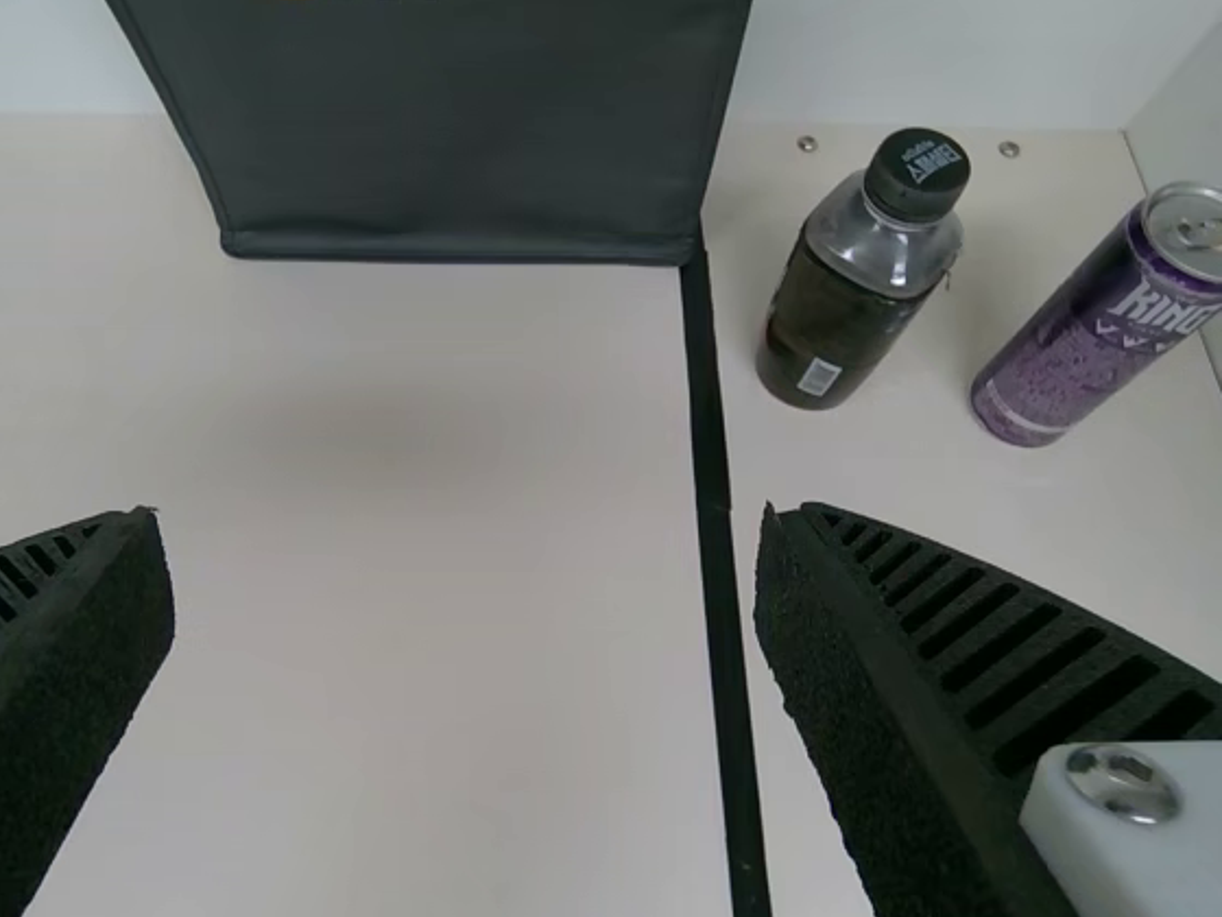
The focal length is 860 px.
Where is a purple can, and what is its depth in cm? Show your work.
Location: (1098, 335)
Endpoints: (1069, 275), (1156, 362)
Span in pixels = sqrt((1156 - 1069)^2 + (362 - 275)^2) = 123 px
Actual span: about 5.7 cm
Depth = focal length * actual span / span in pixels = 860 * 5.7 / 123 = 39.9 cm
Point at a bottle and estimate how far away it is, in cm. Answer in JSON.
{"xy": [856, 289], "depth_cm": 39.8}
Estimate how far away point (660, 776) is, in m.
0.413
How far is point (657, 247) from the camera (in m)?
0.537
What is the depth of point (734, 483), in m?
0.480
